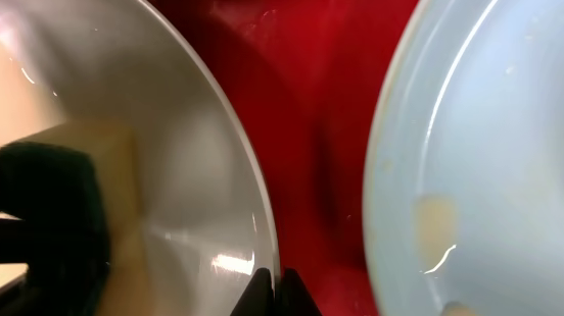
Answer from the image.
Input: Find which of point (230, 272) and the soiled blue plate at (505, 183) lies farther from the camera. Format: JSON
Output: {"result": "point (230, 272)"}
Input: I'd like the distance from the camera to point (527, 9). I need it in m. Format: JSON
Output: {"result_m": 0.077}
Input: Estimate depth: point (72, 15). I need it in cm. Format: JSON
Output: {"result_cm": 10.6}
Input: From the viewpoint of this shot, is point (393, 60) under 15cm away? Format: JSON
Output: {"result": true}
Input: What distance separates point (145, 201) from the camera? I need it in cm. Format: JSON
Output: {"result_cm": 11.4}
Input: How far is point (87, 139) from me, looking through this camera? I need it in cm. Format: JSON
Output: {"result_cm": 10.1}
